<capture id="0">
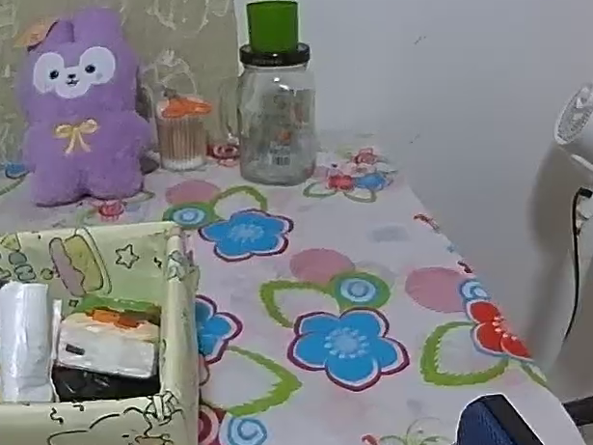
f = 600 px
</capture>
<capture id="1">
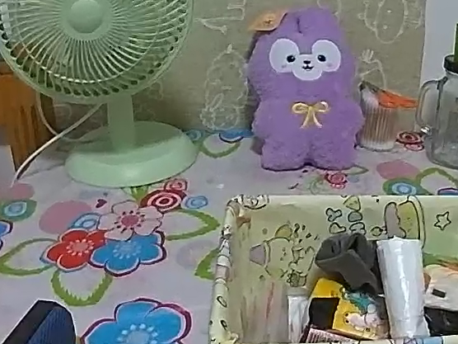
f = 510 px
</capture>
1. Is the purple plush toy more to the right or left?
right
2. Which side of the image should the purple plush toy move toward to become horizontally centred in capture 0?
right
